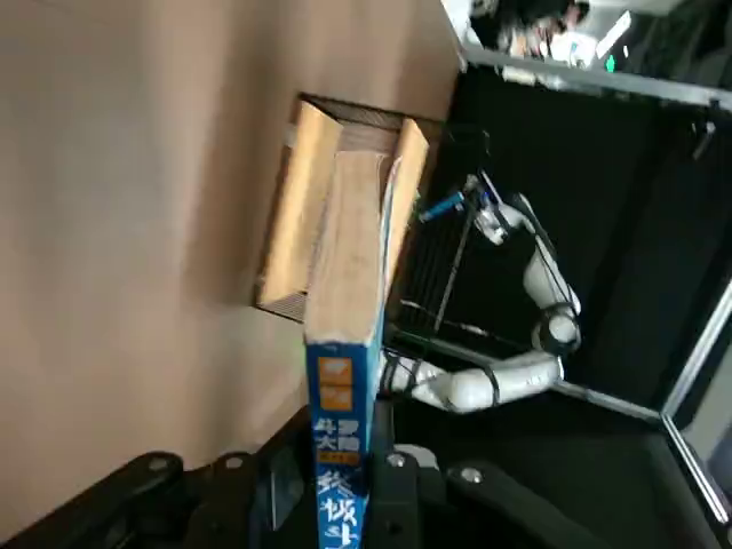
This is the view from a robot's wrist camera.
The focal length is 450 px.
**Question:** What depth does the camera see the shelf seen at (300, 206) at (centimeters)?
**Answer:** 65 centimeters

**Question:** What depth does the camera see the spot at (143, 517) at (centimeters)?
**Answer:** 9 centimeters

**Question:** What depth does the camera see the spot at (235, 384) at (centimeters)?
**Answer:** 65 centimeters

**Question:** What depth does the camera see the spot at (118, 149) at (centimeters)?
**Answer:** 34 centimeters

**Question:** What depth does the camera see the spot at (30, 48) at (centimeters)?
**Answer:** 26 centimeters

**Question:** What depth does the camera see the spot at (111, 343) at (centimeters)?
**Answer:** 39 centimeters

